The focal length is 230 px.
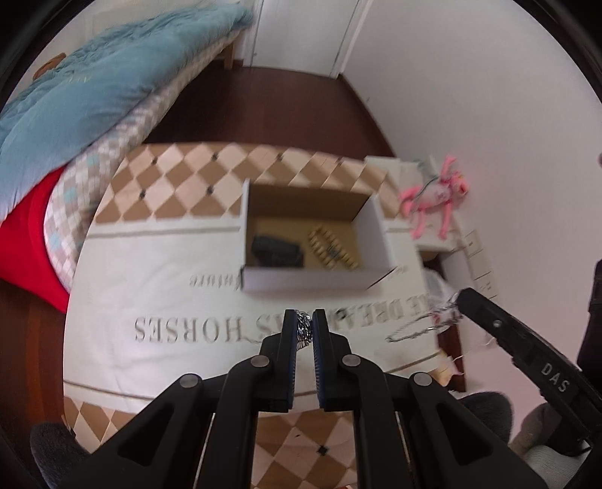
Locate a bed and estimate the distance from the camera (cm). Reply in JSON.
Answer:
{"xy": [124, 124], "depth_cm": 36.3}

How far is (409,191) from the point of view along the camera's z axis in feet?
2.692

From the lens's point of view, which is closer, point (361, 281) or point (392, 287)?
point (361, 281)

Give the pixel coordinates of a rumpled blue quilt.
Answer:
(98, 79)

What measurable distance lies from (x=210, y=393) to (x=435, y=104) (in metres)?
1.249

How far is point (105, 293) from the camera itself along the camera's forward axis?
0.749ft

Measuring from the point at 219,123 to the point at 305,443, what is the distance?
4.636 feet

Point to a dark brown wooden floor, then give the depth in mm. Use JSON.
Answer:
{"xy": [271, 109], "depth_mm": 1274}

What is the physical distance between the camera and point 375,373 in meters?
0.073

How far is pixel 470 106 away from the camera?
23.49 inches

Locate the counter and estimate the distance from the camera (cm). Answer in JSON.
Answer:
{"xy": [158, 263], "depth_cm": 26.9}

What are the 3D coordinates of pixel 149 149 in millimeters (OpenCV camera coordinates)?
(-306, -212, 352)

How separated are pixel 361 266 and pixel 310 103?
1.570m

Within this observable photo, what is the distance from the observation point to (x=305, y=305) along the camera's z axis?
294mm

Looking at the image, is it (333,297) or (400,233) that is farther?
(400,233)

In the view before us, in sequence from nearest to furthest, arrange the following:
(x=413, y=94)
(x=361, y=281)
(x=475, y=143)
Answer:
(x=361, y=281), (x=475, y=143), (x=413, y=94)

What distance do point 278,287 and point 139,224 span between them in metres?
0.235

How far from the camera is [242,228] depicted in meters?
0.241

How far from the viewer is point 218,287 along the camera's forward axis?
27.8cm

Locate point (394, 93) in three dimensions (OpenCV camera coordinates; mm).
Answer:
(570, -995, 1077)

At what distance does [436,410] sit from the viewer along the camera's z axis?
0.051m
